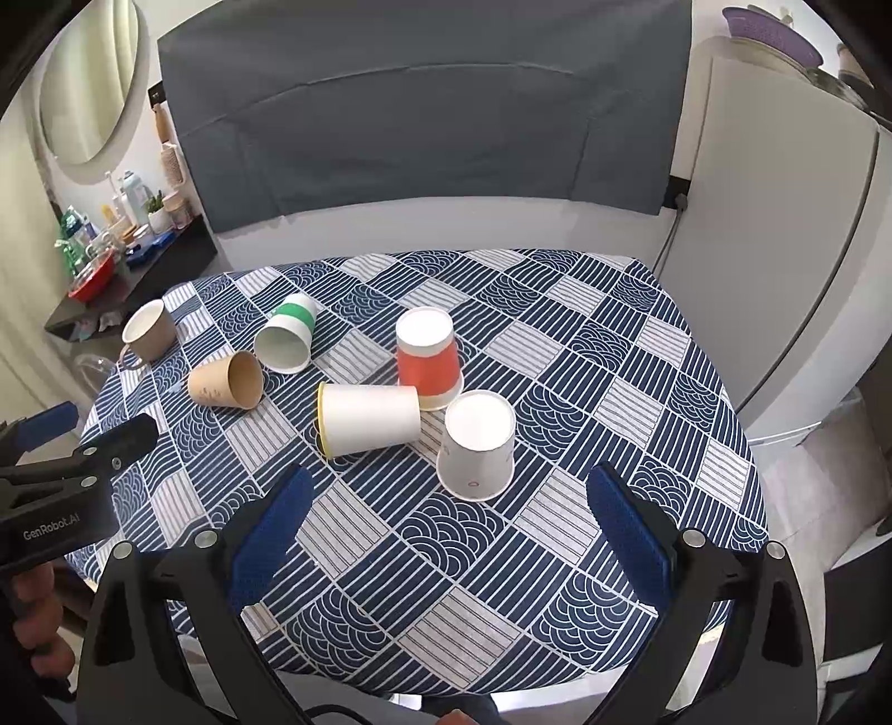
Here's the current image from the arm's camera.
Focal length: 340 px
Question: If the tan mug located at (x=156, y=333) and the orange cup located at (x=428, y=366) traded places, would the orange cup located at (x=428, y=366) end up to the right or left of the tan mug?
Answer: Left.

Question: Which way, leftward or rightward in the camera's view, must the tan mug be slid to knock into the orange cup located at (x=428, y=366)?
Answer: Rightward.

